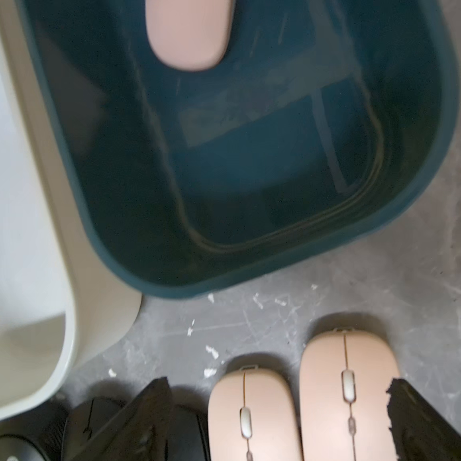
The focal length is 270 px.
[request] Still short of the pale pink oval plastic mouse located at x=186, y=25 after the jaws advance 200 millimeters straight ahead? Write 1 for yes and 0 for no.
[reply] 0
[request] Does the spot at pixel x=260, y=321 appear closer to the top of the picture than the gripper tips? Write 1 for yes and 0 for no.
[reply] 1.
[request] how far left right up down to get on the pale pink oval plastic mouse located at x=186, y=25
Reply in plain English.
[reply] 49 millimeters left and 121 millimeters up.
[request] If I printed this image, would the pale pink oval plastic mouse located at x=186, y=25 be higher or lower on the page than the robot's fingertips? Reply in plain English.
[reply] The pale pink oval plastic mouse located at x=186, y=25 is higher in the image.
